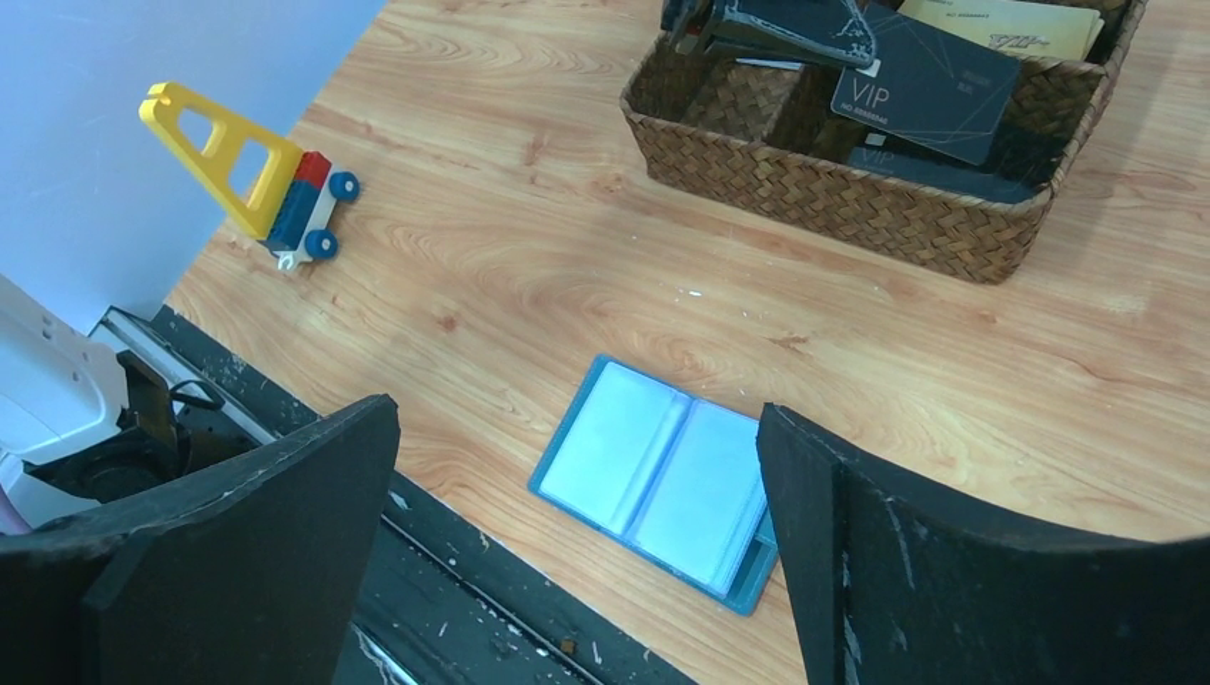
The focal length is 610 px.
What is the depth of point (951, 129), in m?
0.307
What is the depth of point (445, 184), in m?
0.557
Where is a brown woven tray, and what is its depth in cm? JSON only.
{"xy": [762, 139], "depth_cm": 36.4}
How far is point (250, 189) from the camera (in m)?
0.548
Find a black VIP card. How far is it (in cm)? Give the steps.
Pixel: (931, 96)
Edges: (873, 64), (1002, 115)
Size in the image = √((1002 - 873)² + (115 - 64)²) = 139 px
Physical size ≈ 7.2 cm
Depth = focal length × physical size / size in the image = 610 × 7.2 / 139 = 31.6 cm
